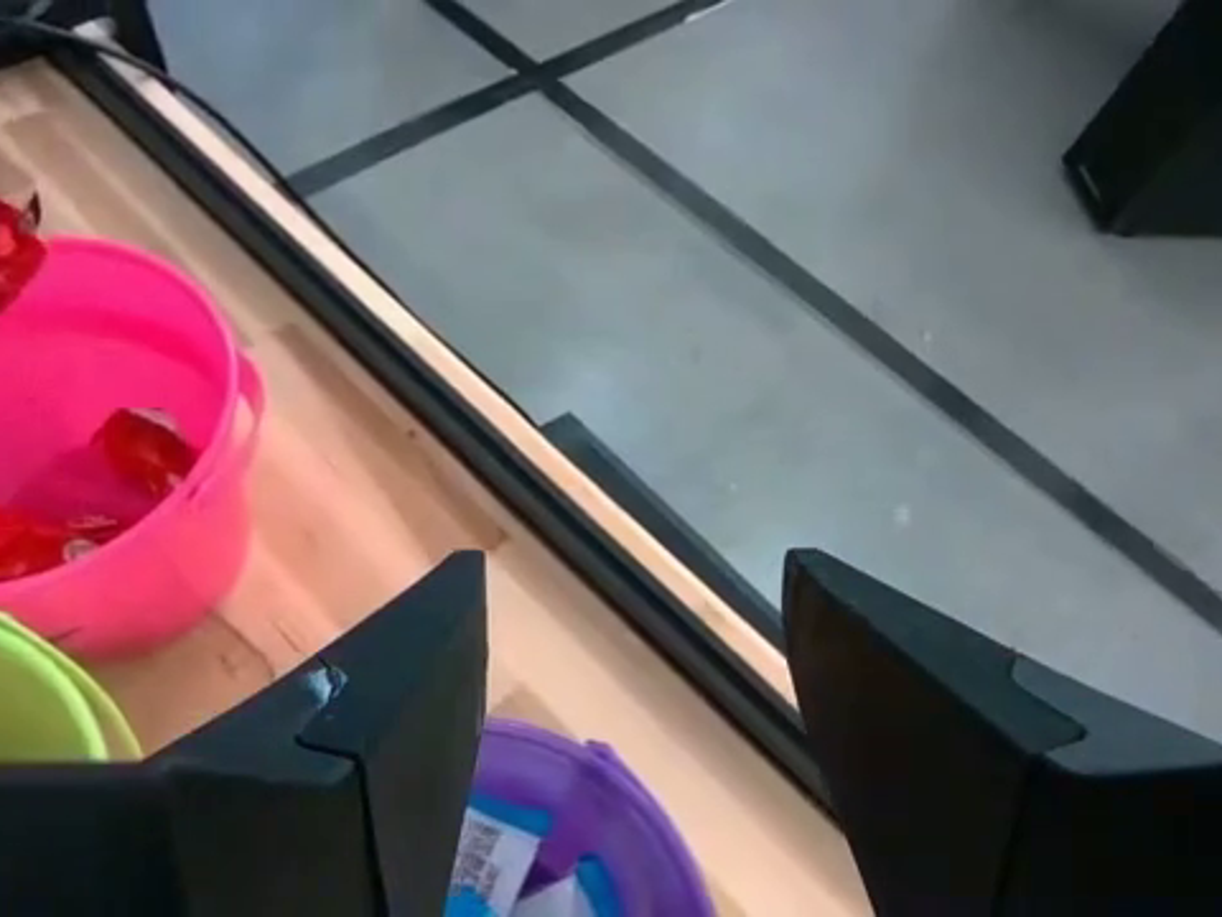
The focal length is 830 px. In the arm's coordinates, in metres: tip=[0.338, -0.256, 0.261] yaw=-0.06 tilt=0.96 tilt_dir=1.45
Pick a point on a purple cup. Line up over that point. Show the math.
Purple cup: at (540, 773)
Where the gripper would land: (546, 856)
Gap right in the picture ≈ -0.005 m
Gap up in the picture ≈ 0.018 m
Picture right, in the arm's axes = (cos(yaw), sin(yaw)) = (cos(-0.06), sin(-0.06)) = (0.998, -0.060)
Picture up, in the arm's axes = (-sin(yaw), cos(yaw)) = (0.060, 0.998)
Move = gap right · picture right + gap up · picture up = -0.005 · (0.998, -0.060) + 0.018 · (0.060, 0.998) = (-0.004, 0.018) m
Target = tip + move = (0.338, -0.256) + (-0.004, 0.018) = (0.334, -0.238) m
Length of the move = √((-0.004)² + 0.018²) = 0.018 m
Lined up before moving (within 0.02 m)? 0.018 < 0.02, so yes
